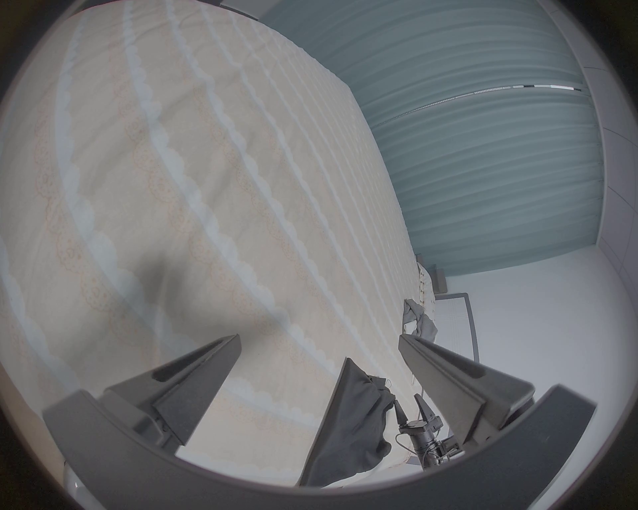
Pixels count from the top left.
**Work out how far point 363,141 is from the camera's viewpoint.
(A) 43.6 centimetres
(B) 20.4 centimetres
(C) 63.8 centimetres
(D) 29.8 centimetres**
C

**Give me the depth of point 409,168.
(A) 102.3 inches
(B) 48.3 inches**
B

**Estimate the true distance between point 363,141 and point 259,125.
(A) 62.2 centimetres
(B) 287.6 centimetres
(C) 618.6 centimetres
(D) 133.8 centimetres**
A

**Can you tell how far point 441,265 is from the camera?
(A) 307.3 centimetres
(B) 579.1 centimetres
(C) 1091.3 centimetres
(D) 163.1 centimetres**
D

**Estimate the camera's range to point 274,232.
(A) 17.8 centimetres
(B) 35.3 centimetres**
A

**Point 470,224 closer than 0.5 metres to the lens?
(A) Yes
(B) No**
B

